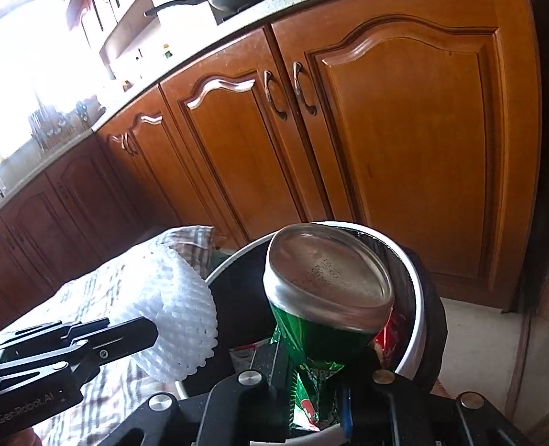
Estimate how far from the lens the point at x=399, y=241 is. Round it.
62 centimetres
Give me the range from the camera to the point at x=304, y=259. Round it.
9 centimetres
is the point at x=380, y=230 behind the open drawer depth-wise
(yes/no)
Can't see any open drawer
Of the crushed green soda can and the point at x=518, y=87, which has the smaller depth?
The crushed green soda can
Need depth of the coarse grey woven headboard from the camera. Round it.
No coarse grey woven headboard in this image
